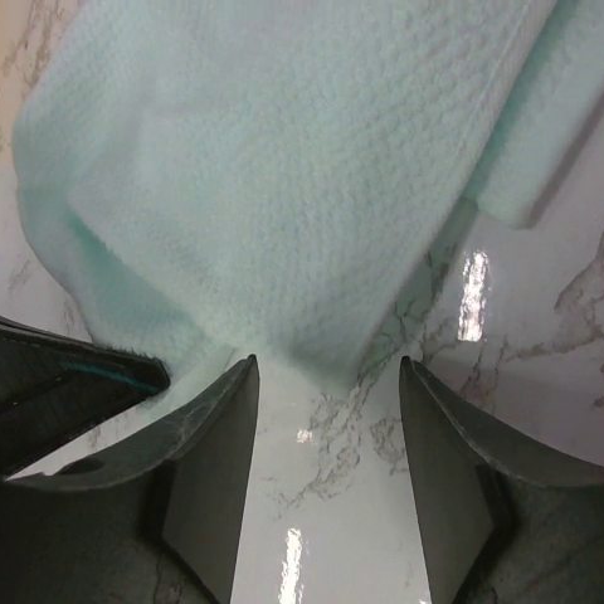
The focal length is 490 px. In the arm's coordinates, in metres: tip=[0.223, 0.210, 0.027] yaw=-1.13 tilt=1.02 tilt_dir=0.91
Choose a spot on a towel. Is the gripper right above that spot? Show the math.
Towel: pixel (587, 40)
Spot straight below the gripper: (341, 369)
Error right in the image ~ 0.069 m
Error up in the image ~ 0.086 m
Image right, in the arm's axes = (cos(yaw), sin(yaw)) = (cos(-1.13), sin(-1.13)) = (0.427, -0.904)
Image up, in the arm's axes = (-sin(yaw), cos(yaw)) = (0.904, 0.427)
Move = error right * image right + error up * image up = 0.069 * (0.427, -0.904) + 0.086 * (0.904, 0.427) = (0.107, -0.026) m
New position = tip + move = (0.223, 0.210) + (0.107, -0.026) = (0.330, 0.184) m
Length of the move = sqrt(0.107**2 + (-0.026)**2) = 0.110 m
Lined up (within 0.02 m)? 0.110 >= 0.02, so no
